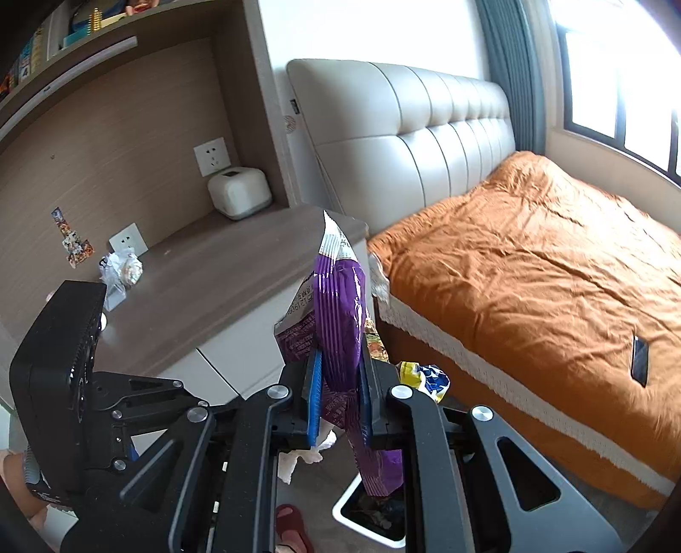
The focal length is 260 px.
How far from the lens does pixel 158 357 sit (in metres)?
0.27

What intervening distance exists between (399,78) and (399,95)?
0.08 m

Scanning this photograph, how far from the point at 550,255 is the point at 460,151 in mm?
571

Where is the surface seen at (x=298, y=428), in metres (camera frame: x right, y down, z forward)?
(-0.012, 0.043, 0.066)

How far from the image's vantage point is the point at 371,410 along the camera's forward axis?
0.237 ft

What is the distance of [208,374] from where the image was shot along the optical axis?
0.34 metres

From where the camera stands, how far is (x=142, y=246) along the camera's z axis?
0.53 meters

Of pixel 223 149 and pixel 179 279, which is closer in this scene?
pixel 179 279

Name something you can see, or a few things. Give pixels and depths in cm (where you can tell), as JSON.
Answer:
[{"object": "dark phone", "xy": [639, 360]}, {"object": "purple snack bag", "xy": [339, 323], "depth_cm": 9.9}, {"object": "orange cover", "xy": [532, 272], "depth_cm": 63.9}, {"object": "white box", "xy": [239, 192], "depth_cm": 50.7}, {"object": "white trash bin", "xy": [366, 517]}]

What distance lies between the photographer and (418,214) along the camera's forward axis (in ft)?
2.71

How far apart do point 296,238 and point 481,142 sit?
1188 millimetres

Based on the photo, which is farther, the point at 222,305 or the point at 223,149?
the point at 223,149

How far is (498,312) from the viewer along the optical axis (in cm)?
56.5

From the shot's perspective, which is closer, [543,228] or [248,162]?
[248,162]

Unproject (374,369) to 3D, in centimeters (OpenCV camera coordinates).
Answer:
(1.3, 3.3, 9.1)

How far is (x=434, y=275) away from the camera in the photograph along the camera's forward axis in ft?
2.28

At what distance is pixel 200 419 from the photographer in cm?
6.0

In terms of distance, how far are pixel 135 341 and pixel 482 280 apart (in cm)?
78.7
